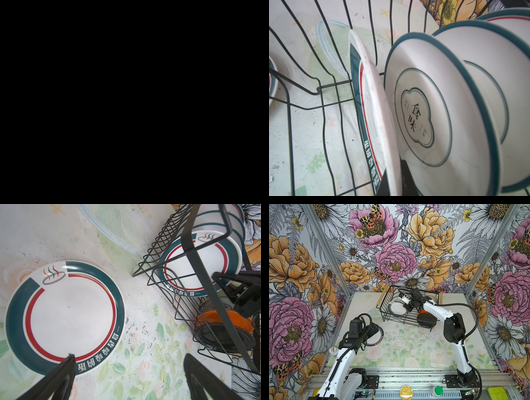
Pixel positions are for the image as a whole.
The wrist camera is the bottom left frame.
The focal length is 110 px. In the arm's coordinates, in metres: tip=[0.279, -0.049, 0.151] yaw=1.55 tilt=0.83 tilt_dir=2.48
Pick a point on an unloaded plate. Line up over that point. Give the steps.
Unloaded plate: pixel (66, 315)
Spot straight below the gripper: (88, 338)
Error right in the picture: about -0.040 m
Error up in the picture: about 0.039 m
Picture right, in the arm's axes = (cos(yaw), sin(yaw)) = (cos(1.55), sin(1.55)) = (0.021, 1.000)
Picture up, in the arm's axes = (-sin(yaw), cos(yaw)) = (-1.000, 0.021)
Move = error right * picture right + error up * picture up = -0.040 * (0.021, 1.000) + 0.039 * (-1.000, 0.021) = (-0.040, -0.039) m
New position = tip + move = (0.279, -0.049) + (-0.040, -0.039) = (0.239, -0.088) m
Length of the move = sqrt((-0.040)^2 + (-0.039)^2) = 0.056 m
Lined up already (within 0.02 m)? 0.056 >= 0.02, so no
